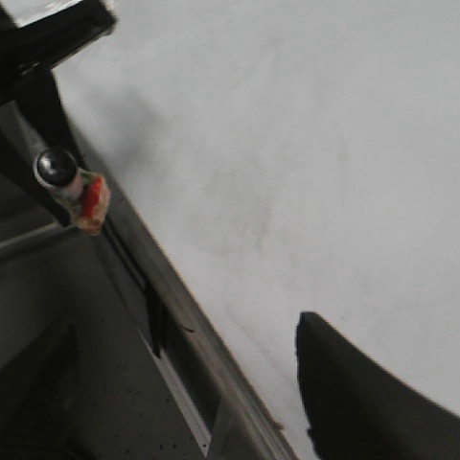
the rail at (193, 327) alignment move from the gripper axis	Right 1 centimetre; down 10 centimetres.
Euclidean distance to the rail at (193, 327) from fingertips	18 centimetres.
